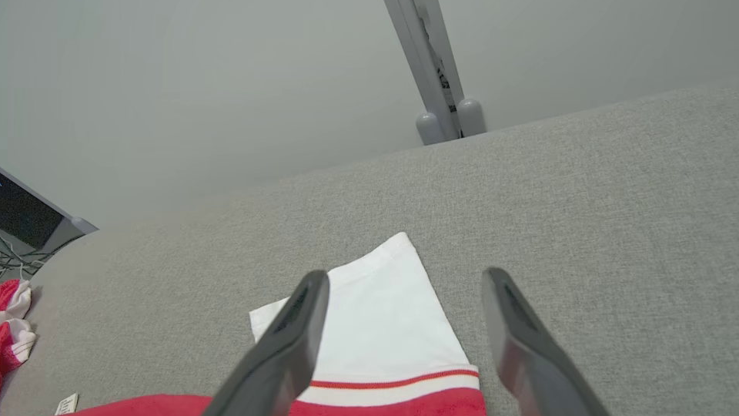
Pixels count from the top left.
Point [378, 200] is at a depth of 33.8 cm.
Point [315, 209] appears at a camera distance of 36.9 cm.
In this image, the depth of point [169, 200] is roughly 91.4 cm.
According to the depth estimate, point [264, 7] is 56.2 cm from the camera.
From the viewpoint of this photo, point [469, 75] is 58.8 cm away.
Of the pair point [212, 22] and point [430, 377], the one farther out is point [212, 22].
